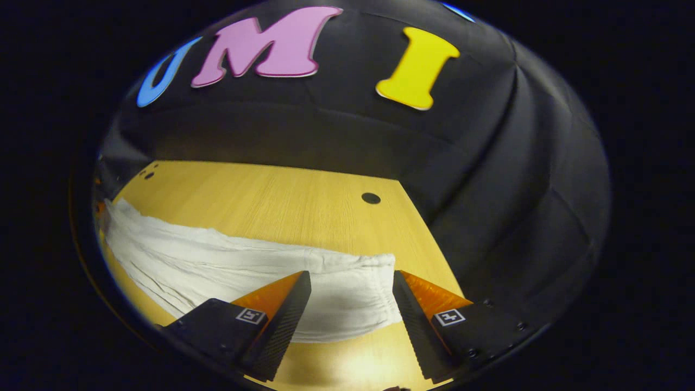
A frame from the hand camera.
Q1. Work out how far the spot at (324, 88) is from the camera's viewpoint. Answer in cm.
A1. 38.4 cm

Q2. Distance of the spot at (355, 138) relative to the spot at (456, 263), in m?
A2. 0.651 m

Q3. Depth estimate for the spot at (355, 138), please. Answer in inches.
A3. 20.7 in

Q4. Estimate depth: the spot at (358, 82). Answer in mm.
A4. 376 mm

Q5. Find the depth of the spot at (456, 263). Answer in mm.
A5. 555 mm

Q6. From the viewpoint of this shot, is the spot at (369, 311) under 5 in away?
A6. no

